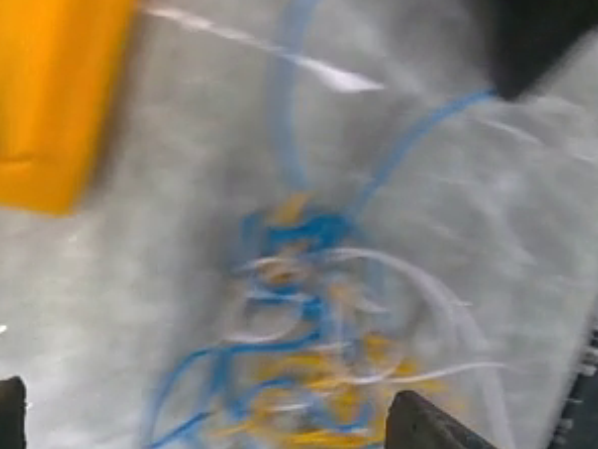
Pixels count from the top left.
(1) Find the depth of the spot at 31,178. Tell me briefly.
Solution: Maybe 231 millimetres.
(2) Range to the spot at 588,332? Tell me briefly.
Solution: Depth: 294 millimetres.
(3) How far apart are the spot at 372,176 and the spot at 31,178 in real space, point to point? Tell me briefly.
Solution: Looks like 118 millimetres.
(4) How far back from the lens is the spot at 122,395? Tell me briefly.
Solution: Around 278 millimetres.
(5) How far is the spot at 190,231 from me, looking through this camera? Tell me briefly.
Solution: It's roughly 280 millimetres from the lens.
